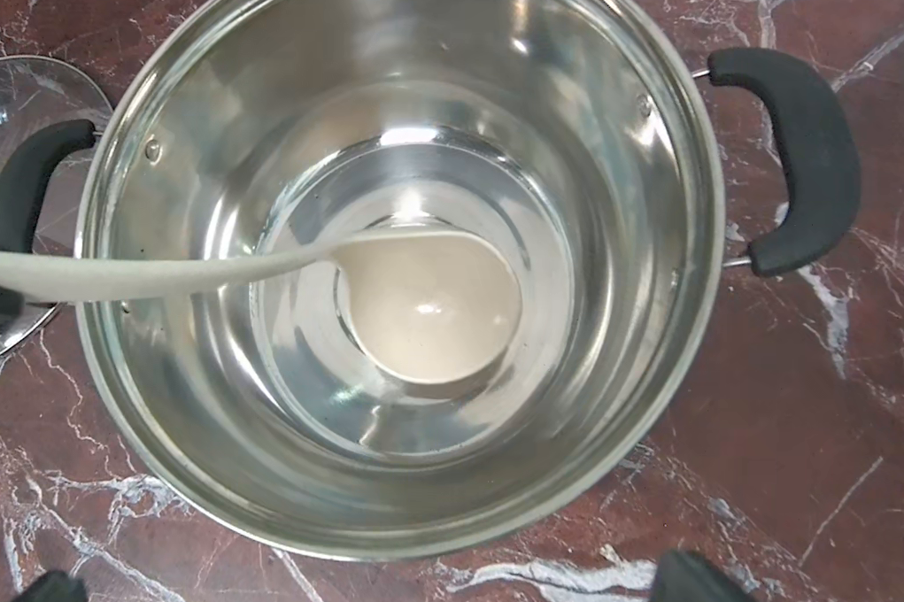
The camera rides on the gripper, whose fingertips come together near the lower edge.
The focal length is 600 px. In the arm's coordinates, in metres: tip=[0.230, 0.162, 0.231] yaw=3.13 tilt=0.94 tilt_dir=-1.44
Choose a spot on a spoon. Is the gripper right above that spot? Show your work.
Spoon: at (429, 281)
Where the gripper would land: (452, 569)
Gap right in the image ≈ -0.001 m
Gap up in the image ≈ 0.115 m
Image right, in the arm's axes = (cos(yaw), sin(yaw)) = (cos(3.13), sin(3.13)) = (-1.000, 0.012)
Image up, in the arm's axes = (-sin(yaw), cos(yaw)) = (-0.012, -1.000)
Move = gap right · image right + gap up · image up = -0.001 · (-1.000, 0.012) + 0.115 · (-0.012, -1.000) = (0.000, -0.115) m
Goal = tip + move = (0.230, 0.162) + (0.000, -0.115) = (0.230, 0.047) m
Distance to move = √(0.000² + (-0.115)²) = 0.115 m
Lined up (within 0.02 m)? 0.115 ≥ 0.02, so no
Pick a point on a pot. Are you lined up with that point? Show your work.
Pot: at (418, 75)
Where the gripper would land: (452, 569)
Gap right in the image ≈ -0.003 m
Gap up in the image ≈ 0.230 m
Image right, in the arm's axes = (cos(yaw), sin(yaw)) = (cos(3.13), sin(3.13)) = (-1.000, 0.012)
Image up, in the arm's axes = (-sin(yaw), cos(yaw)) = (-0.012, -1.000)
Move = gap right · image right + gap up · image up = -0.003 · (-1.000, 0.012) + 0.230 · (-0.012, -1.000) = (0.000, -0.230) m
Goal = tip + move = (0.230, 0.162) + (0.000, -0.230) = (0.230, -0.068) m
Distance to move = √(0.000² + (-0.230)²) = 0.230 m
Lined up (within 0.02 m)? 0.230 ≥ 0.02, so no
